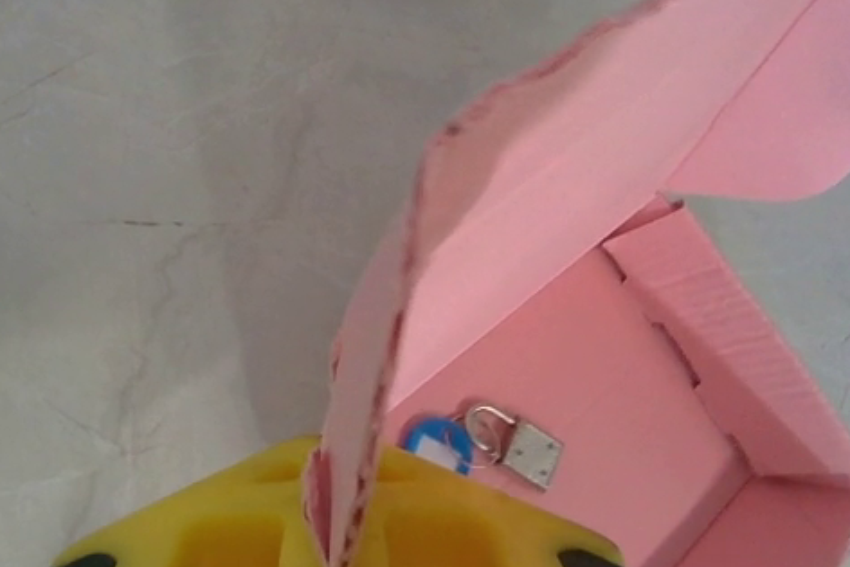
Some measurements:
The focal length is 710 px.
Which way the small silver padlock moves to reach the paper box at (775,83), left or right in the image: right.
The way the small silver padlock must go, vertically in the frame, to land at the paper box at (775,83) is up.
